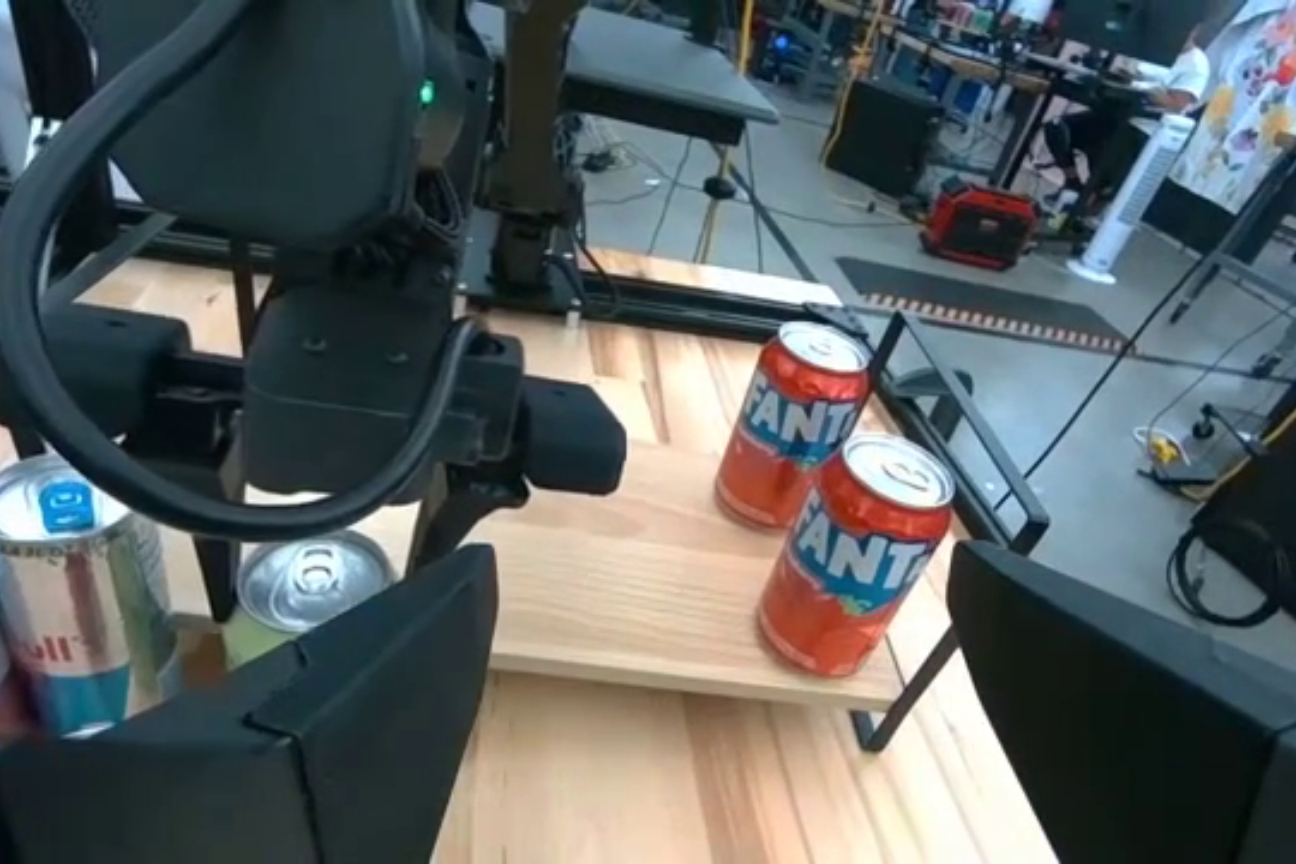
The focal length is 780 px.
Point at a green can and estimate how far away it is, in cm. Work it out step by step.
Position in the image: (306, 577)
Endpoints: (233, 615), (374, 541)
Size in pixels = √((374 − 233)² + (615 − 541)²) = 159 px
Physical size ≈ 5.9 cm
Depth = focal length × physical size / size in pixels = 780 × 5.9 / 159 = 28.9 cm
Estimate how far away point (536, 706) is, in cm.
40.4
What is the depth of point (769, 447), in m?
0.461
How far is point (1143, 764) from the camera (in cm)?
7.0
